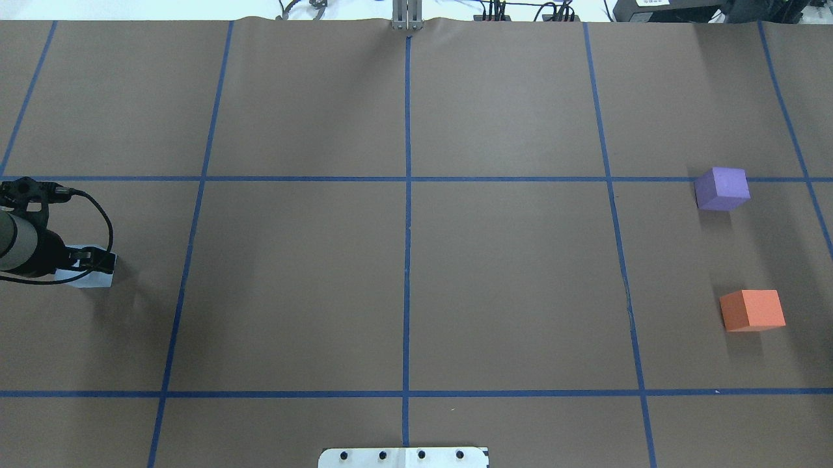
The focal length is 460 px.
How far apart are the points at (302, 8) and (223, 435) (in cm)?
102.2
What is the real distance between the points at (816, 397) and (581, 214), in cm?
48.7
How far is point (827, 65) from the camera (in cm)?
102.4
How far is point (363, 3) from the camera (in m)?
1.205
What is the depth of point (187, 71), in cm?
98.5
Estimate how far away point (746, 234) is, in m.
0.863
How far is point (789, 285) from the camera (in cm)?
83.2
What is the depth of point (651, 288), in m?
0.826
